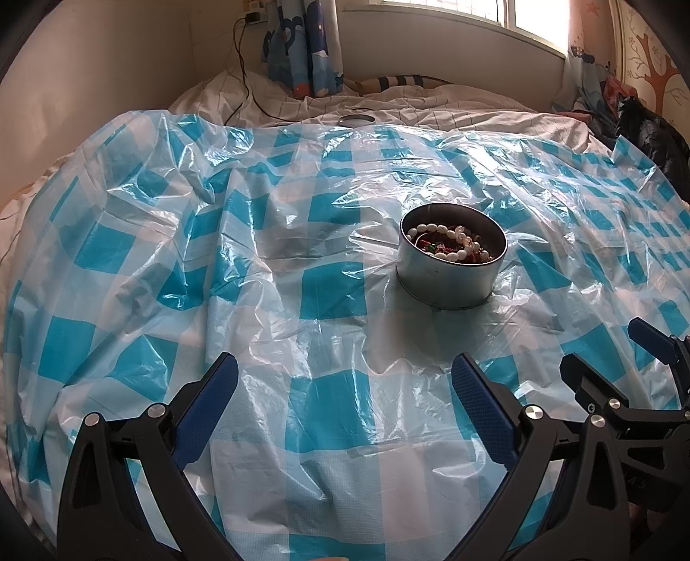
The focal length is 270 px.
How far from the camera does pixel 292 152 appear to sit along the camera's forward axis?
18.41 inches

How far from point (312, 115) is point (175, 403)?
805 millimetres

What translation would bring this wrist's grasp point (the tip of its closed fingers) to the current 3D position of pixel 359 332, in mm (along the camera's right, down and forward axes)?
(13, 4, 72)

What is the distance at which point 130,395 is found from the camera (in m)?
0.133

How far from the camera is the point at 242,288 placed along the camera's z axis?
0.722 feet

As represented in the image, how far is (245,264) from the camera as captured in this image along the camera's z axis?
0.788 feet

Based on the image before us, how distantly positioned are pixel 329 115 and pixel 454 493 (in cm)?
81.3

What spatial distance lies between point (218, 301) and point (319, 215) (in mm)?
144

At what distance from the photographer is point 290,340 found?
0.197 metres

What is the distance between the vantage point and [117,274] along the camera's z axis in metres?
0.181

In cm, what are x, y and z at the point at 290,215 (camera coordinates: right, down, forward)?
(-5.9, -7.3, 28.7)

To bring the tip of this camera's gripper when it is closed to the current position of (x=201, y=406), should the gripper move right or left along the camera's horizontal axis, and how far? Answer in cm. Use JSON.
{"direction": "left", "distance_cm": 4.9}

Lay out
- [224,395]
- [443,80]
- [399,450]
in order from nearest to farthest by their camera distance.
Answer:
[224,395] < [399,450] < [443,80]

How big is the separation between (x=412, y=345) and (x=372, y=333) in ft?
0.104

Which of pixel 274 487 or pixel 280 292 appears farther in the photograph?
pixel 280 292

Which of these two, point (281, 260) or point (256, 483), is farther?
point (281, 260)

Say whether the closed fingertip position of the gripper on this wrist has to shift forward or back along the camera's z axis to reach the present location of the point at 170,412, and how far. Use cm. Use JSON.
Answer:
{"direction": "back", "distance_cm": 6.8}

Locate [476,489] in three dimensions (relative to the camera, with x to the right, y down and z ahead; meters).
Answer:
(0.075, 0.117, 0.101)

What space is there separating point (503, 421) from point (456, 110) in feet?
2.897

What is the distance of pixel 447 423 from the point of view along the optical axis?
0.458ft

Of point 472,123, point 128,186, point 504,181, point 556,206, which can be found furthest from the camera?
point 472,123

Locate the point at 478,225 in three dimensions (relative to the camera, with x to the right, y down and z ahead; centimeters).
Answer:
(13.3, -5.5, 23.3)

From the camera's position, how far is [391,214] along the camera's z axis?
294 millimetres

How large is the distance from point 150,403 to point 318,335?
14.3cm

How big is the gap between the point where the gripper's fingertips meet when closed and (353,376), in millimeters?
50

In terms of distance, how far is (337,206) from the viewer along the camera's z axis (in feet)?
0.967
